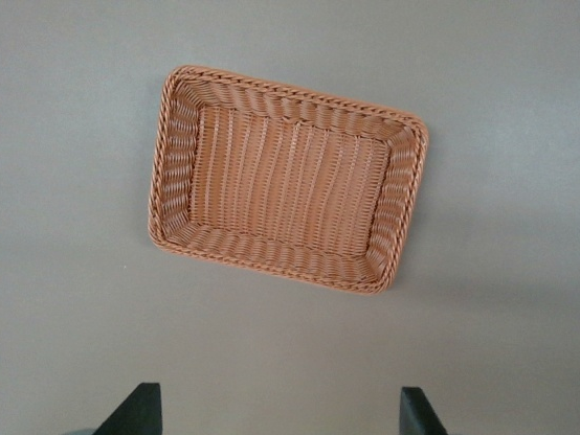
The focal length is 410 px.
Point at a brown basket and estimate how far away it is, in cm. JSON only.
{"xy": [290, 182], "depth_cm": 58.8}
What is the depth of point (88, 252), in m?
0.624
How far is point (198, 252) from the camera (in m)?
0.560
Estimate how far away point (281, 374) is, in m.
0.661
